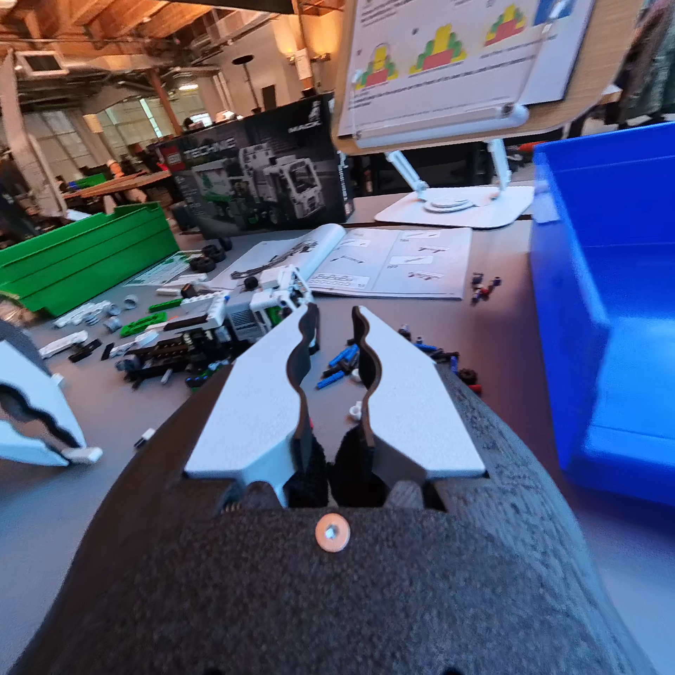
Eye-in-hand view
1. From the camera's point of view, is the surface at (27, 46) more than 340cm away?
yes
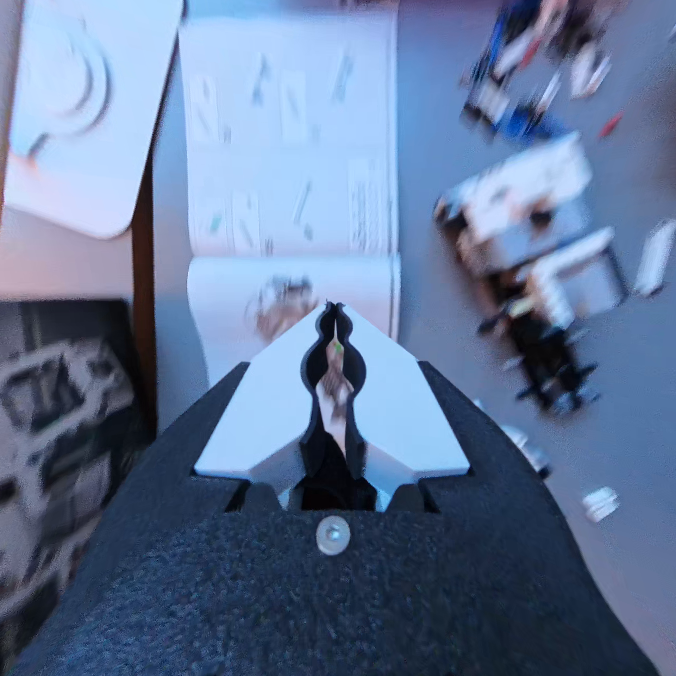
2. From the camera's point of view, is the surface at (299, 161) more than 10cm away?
yes
